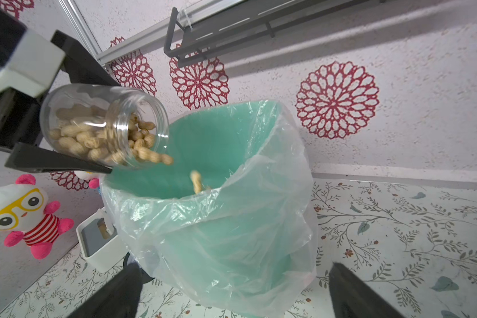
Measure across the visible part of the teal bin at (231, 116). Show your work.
True span: about 18.9 cm
Edge pixels: (122, 238), (311, 201)
Span in the image = sqrt((311 - 122)^2 + (238 - 201)^2) = 193 px
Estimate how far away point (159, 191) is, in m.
0.321
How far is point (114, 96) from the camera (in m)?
0.188
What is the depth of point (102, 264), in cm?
46.2
